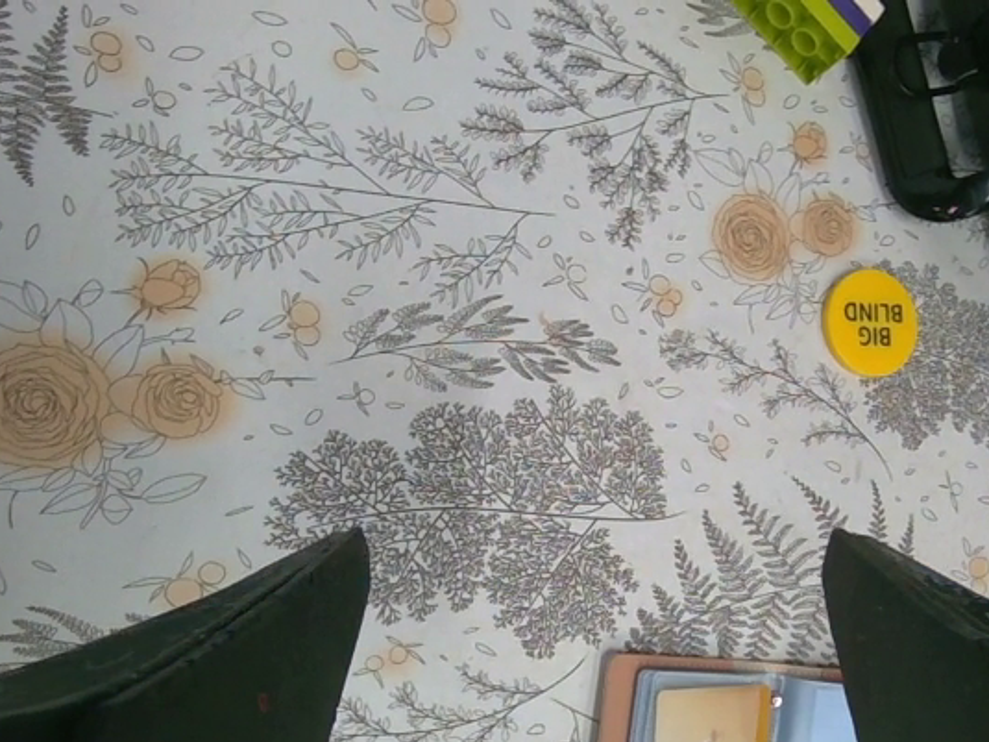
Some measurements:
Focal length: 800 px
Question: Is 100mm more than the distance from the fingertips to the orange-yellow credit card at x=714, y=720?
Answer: Nope.

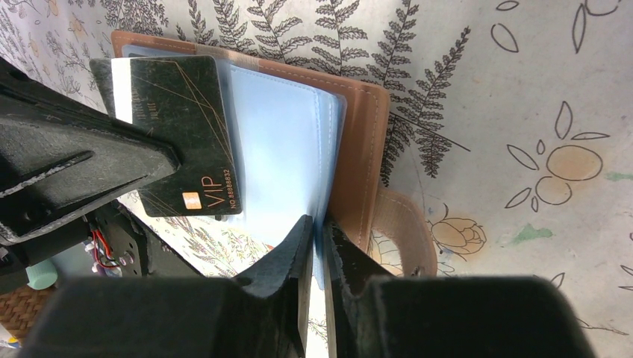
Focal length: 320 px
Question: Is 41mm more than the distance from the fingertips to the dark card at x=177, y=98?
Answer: Nope.

